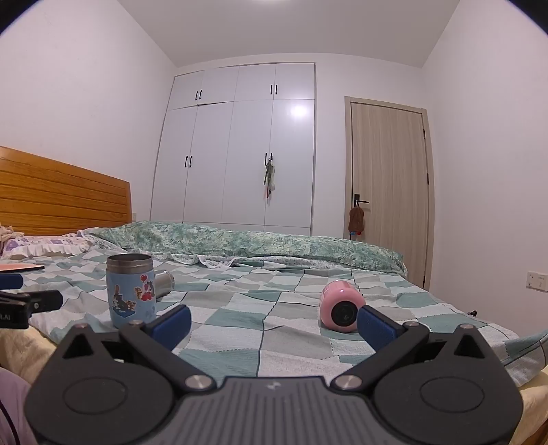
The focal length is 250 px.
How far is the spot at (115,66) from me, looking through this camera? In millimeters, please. 1476
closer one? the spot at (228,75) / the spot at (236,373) spot at (236,373)
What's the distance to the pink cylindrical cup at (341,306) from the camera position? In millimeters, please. 397
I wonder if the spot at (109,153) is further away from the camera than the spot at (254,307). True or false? True
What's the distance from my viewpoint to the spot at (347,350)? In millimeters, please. 311
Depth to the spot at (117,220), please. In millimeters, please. 1857
